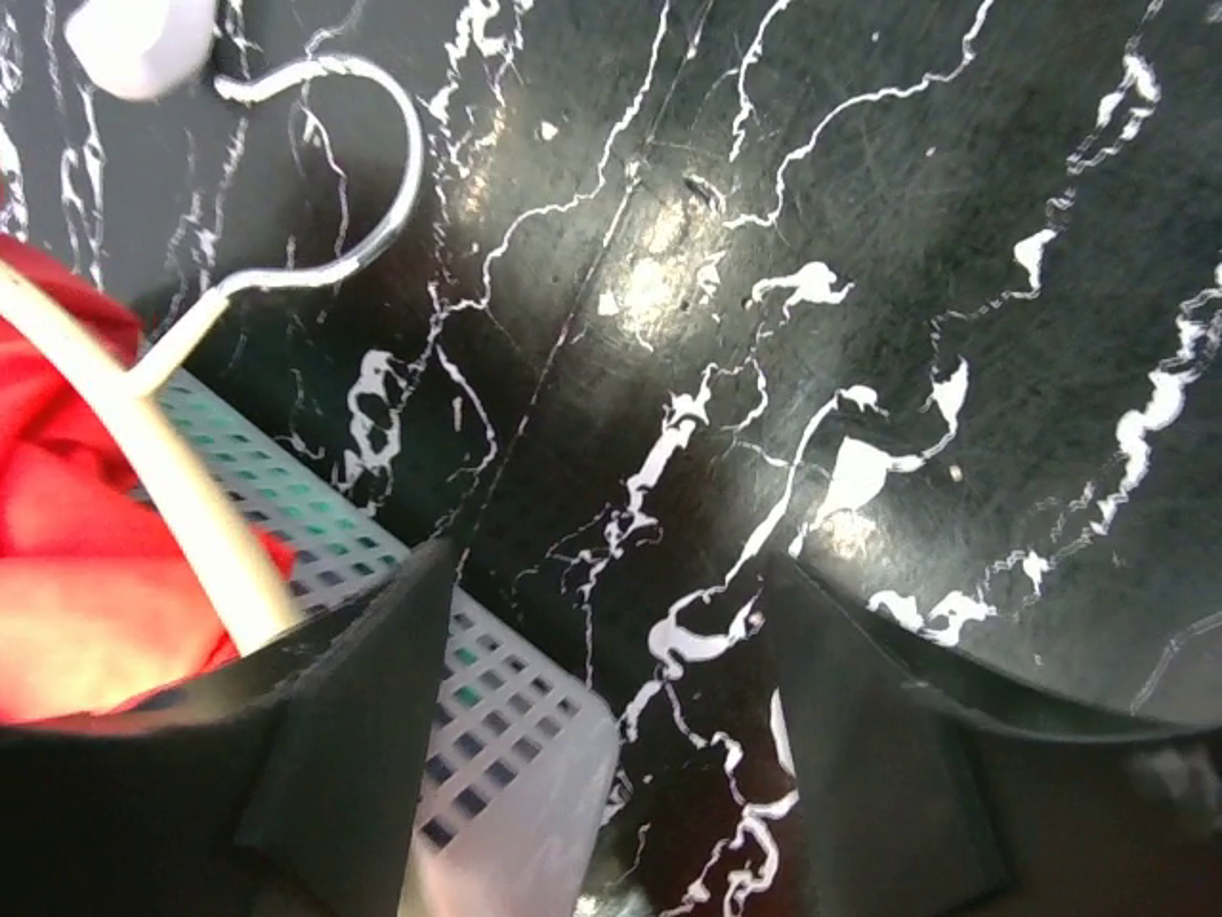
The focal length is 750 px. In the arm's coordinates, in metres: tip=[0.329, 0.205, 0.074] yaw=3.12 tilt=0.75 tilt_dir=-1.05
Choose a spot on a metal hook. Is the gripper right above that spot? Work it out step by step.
Metal hook: at (146, 377)
Spot straight below the gripper: (715, 485)
Gap right in the picture: about -0.086 m
Gap up in the picture: about 0.038 m
Picture right, in the arm's axes = (cos(yaw), sin(yaw)) = (cos(3.12), sin(3.12)) = (-1.000, 0.022)
Picture up, in the arm's axes = (-sin(yaw), cos(yaw)) = (-0.022, -1.000)
Move = gap right * picture right + gap up * picture up = -0.086 * (-1.000, 0.022) + 0.038 * (-0.022, -1.000) = (0.085, -0.040) m
Goal = tip + move = (0.329, 0.205) + (0.085, -0.040) = (0.414, 0.165) m
Distance to move = sqrt(0.085^2 + (-0.040)^2) = 0.094 m
Lined up (within 0.02 m)? 0.094 >= 0.02, so no
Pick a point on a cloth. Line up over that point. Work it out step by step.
Cloth: at (107, 619)
Spot straight below the gripper: (715, 485)
Gap right in the picture: about -0.077 m
Gap up in the picture: about -0.004 m
Picture right, in the arm's axes = (cos(yaw), sin(yaw)) = (cos(3.12), sin(3.12)) = (-1.000, 0.022)
Picture up, in the arm's axes = (-sin(yaw), cos(yaw)) = (-0.022, -1.000)
Move = gap right * picture right + gap up * picture up = -0.077 * (-1.000, 0.022) + (-0.004) * (-0.022, -1.000) = (0.077, 0.002) m
Goal = tip + move = (0.329, 0.205) + (0.077, 0.002) = (0.406, 0.207) m
Distance to move = sqrt(0.077^2 + 0.002^2) = 0.077 m
Lined up to begin with (within 0.02 m)? 0.077 >= 0.02, so no
